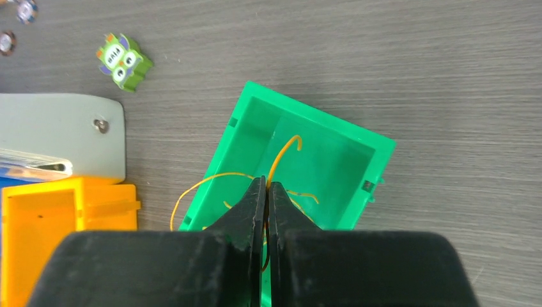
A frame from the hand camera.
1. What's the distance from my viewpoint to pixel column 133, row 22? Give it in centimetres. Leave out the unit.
36.4
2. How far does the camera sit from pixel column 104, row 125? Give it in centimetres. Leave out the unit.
32.5
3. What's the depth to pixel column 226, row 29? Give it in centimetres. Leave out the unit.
31.9
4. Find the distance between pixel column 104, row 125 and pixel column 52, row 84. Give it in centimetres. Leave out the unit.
16.3
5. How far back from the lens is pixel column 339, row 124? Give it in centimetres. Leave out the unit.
19.5
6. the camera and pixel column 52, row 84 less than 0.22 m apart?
no
